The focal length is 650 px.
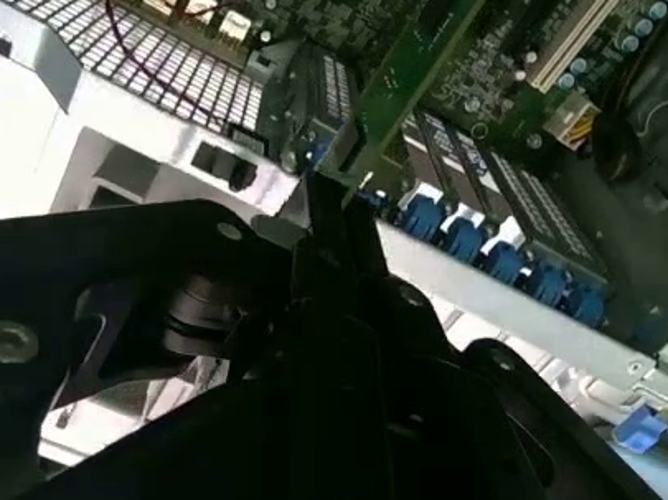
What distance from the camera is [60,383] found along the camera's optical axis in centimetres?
7.0

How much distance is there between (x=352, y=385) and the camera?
0.280ft

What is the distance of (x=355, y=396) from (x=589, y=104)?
0.289 metres

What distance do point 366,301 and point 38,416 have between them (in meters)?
0.071

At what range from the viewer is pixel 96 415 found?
1.616 feet

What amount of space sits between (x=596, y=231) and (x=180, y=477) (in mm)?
283

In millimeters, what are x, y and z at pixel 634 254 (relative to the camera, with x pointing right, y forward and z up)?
(126, 283, -2)

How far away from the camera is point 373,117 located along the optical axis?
0.161 metres

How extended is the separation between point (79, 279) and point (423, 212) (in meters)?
0.176

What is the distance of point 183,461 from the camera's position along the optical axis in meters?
0.069

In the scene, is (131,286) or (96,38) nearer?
(131,286)

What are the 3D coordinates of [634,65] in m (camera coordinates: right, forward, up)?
(0.148, 0.334, 0.092)

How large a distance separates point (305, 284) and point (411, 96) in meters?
0.067

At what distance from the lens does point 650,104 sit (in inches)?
12.12

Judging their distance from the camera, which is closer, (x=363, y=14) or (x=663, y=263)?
(x=663, y=263)

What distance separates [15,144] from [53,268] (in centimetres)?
33.4

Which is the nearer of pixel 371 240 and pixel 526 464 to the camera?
pixel 526 464

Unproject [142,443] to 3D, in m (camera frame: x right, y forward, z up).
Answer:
(-0.021, 0.069, -0.021)

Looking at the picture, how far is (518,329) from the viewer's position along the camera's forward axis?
0.776 ft

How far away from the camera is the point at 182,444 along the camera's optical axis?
71mm

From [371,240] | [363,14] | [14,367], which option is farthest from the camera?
[363,14]

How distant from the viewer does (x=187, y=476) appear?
68mm

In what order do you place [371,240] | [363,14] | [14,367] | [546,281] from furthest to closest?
[363,14] > [546,281] > [371,240] > [14,367]
